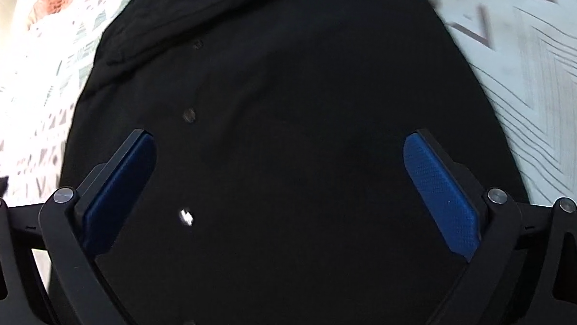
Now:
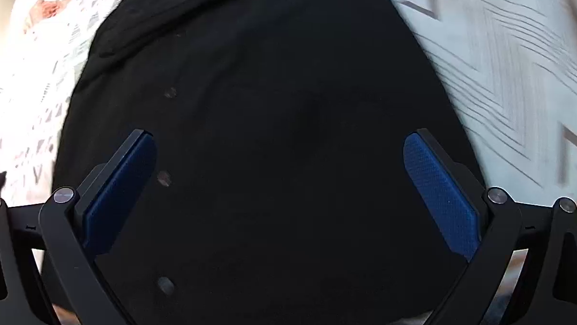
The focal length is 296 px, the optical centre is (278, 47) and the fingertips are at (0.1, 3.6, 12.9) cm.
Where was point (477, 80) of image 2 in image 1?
[531, 119]
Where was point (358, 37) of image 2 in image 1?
[410, 66]
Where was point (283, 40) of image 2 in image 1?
[322, 62]
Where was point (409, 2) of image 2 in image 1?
[460, 26]
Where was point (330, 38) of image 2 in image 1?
[378, 64]
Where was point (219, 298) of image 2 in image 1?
out of view
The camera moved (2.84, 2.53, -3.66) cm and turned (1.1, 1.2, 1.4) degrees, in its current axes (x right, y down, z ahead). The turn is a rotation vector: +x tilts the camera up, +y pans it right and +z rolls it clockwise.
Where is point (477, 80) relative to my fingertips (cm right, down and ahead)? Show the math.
Same point in image 1: (531, 119)
Lens distortion: too large to triangulate
Depth ≈ 19.2 cm
Right of the camera ≈ 15.5 cm
Down from the camera ≈ 2.6 cm
Offset = (right, down, depth) − fingertips = (15.5, 2.6, 19.2) − (0.1, 3.6, 12.9) = (15.4, -1.0, 6.3) cm
Is that point where the fingertips would close? no
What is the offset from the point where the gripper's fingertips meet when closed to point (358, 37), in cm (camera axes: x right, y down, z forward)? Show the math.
Same point in image 1: (410, 66)
Lens distortion: too large to triangulate
Depth ≈ 24.9 cm
Right of the camera ≈ 6.9 cm
Down from the camera ≈ -0.8 cm
Offset = (right, down, depth) − fingertips = (6.9, -0.8, 24.9) − (0.1, 3.6, 12.9) = (6.8, -4.4, 12.0) cm
Is that point where the fingertips would close? no
